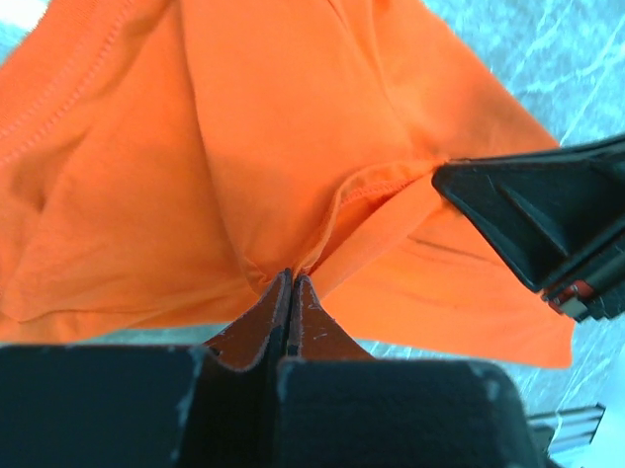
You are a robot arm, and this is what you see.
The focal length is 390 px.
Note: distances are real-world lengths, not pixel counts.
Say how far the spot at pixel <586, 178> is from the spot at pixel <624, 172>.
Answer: 1.5 centimetres.
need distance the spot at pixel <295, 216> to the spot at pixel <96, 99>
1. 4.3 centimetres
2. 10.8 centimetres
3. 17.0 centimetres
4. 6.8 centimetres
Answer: 2. 10.8 centimetres
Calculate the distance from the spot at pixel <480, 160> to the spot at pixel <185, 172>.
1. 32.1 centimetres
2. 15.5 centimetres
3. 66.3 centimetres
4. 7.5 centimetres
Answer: 2. 15.5 centimetres
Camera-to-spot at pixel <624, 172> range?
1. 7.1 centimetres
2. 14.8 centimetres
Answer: 2. 14.8 centimetres
